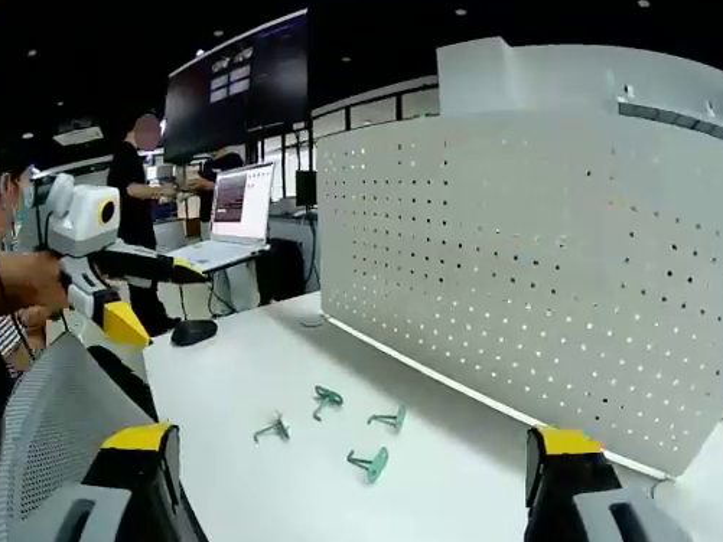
**Question:** How far from the camera would you say the hooks at 328,397 is? Tell me briefly.
**Answer:** The camera is 383 mm from the hooks at 328,397.

**Question:** Which sits in front relative to the camera, the mounting plate at 560,265 or point 393,94? Tell me briefly.
**Answer:** Should be the mounting plate at 560,265.

**Question:** Point 289,415 and point 103,404: which is further from the camera? Tell me briefly.
**Answer:** Point 289,415, it's more distant.

**Question:** Where along the depth axis is point 253,43, counting from the camera? Tell me briefly.
**Answer:** 625 mm, roughly.

